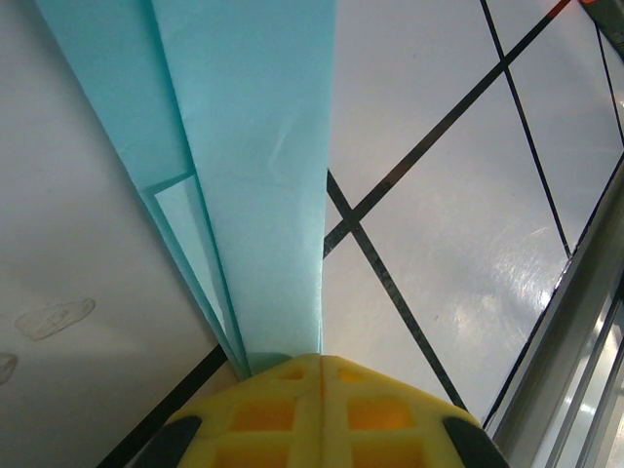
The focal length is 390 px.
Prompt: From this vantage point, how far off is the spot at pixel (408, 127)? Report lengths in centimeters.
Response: The camera is separated from the spot at pixel (408, 127) by 11.6 centimeters.

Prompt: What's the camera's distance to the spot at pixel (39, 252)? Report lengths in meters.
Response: The depth of the spot at pixel (39, 252) is 0.064 meters.

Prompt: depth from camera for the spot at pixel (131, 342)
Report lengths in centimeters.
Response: From where the picture was taken, the spot at pixel (131, 342) is about 7.2 centimeters away.

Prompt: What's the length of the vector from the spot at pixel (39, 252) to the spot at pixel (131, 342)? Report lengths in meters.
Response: A straight line from the spot at pixel (39, 252) to the spot at pixel (131, 342) would be 0.022 meters long.

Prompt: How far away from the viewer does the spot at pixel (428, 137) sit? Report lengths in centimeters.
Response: From the viewpoint of this photo, the spot at pixel (428, 137) is 12.2 centimeters away.

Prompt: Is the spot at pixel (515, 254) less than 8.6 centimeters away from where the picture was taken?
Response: nope

